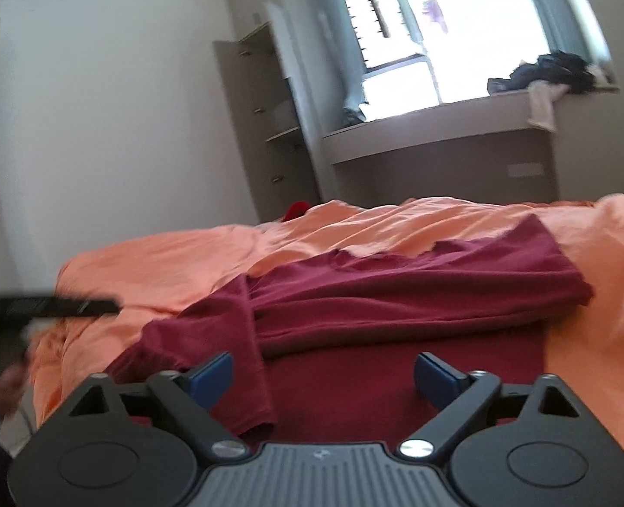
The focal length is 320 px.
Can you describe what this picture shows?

A gripper faces a bed where a dark red cloth lies on an orange sheet, with an open cabinet and a bright window behind it.

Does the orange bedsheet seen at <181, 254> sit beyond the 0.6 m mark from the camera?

yes

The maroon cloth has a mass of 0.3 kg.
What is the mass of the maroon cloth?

0.3 kg

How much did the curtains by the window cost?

The photo can't tell.

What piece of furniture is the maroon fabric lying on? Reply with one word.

Bed

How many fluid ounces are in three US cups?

Three US cups equal 24 US fluid ounces.

